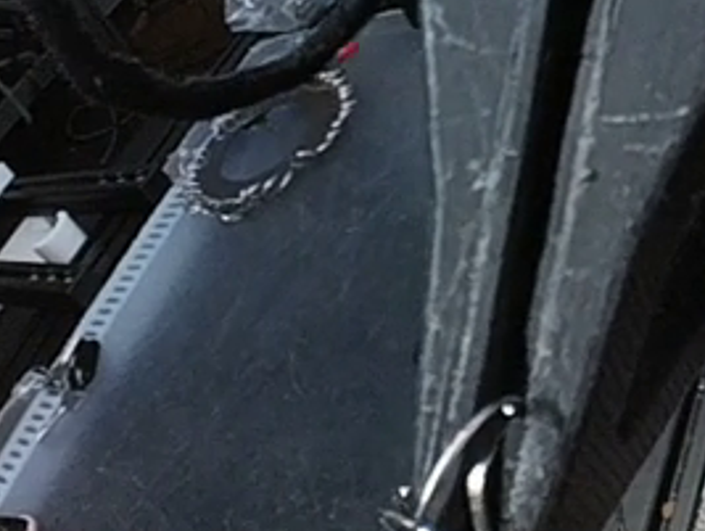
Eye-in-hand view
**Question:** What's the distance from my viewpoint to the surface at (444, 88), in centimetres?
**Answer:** I'd say 9.4 cm.

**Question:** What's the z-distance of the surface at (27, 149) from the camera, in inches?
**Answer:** Roughly 123.9 in from the viewpoint.

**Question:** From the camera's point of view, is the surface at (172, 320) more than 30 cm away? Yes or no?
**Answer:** yes

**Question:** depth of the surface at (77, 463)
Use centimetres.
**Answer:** Looks like 57.7 cm.

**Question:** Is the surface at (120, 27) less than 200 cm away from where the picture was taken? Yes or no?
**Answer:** no

